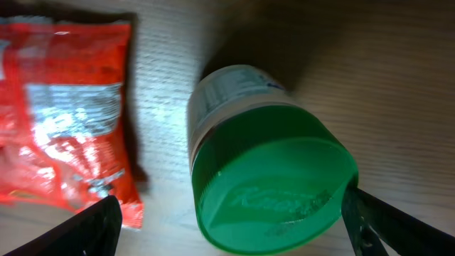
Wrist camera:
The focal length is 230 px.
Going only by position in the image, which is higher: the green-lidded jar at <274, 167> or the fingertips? The green-lidded jar at <274, 167>.
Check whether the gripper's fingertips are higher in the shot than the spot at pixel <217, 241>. Yes.
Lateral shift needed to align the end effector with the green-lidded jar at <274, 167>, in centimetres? Right: 1.7 cm.
